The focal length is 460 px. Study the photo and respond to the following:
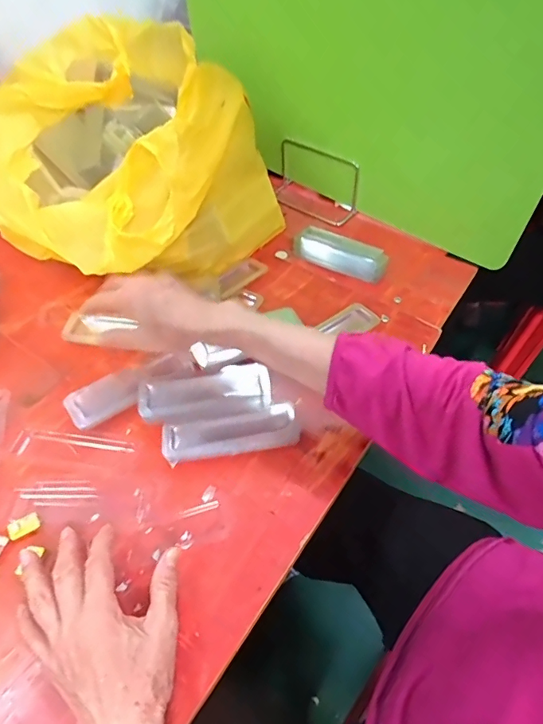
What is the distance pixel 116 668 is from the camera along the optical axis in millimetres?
321

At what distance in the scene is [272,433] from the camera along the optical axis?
492mm

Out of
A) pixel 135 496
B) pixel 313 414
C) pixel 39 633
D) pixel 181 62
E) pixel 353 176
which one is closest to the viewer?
pixel 39 633

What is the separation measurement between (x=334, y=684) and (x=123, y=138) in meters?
1.04

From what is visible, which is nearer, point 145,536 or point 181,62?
point 145,536

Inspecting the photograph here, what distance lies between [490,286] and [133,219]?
2.504 ft

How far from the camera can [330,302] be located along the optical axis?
633 mm

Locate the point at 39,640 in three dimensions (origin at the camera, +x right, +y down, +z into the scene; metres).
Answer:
(-0.179, 0.216, 0.358)

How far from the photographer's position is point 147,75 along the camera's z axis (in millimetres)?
661

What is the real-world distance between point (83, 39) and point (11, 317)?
1.165 ft

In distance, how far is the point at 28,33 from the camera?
1212mm

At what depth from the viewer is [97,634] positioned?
33.0cm

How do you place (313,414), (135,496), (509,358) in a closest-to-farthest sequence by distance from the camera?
(135,496) < (313,414) < (509,358)

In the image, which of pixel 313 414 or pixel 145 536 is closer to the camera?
pixel 145 536

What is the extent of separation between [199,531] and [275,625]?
647 millimetres

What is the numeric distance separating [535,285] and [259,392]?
0.71m

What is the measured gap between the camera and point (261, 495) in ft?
1.48

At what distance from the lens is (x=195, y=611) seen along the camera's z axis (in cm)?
38.5

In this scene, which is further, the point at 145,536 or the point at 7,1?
the point at 7,1

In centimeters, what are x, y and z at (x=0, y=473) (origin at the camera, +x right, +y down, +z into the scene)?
(-27.1, 11.3, 47.0)

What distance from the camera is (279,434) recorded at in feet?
1.62

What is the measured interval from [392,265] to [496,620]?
45.9cm

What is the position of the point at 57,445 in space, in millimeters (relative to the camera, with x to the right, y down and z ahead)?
(-222, 87, 486)
